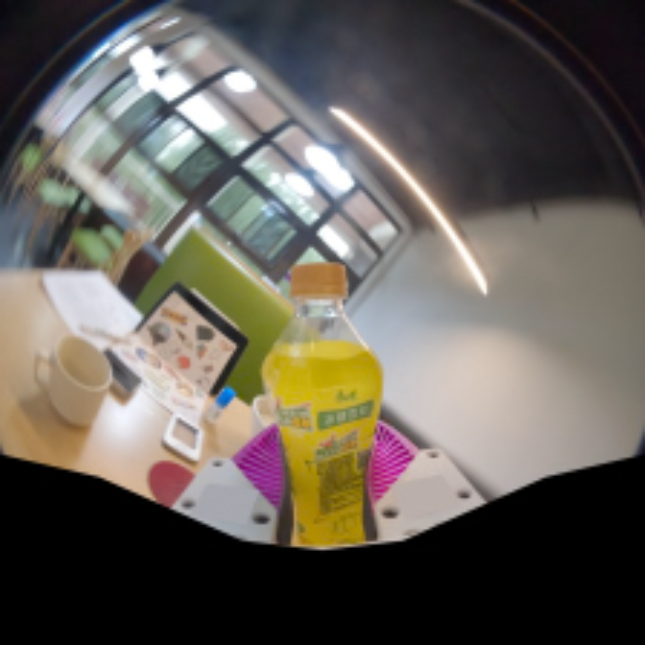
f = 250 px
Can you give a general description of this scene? A gripper with magenta ribbed fingers is at a bottle of yellow drink in an indoor room. Behind it, a light wooden table holds a mug, papers and a dark-edged item covered in stickers. There is also a green panel, a large window with dark frames and a curved-looking strip light overhead.
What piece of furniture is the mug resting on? The mug is on the light wooden table.
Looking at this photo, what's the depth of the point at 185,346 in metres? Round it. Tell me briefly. About 0.5 m from the camera.
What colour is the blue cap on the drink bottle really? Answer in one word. Orange
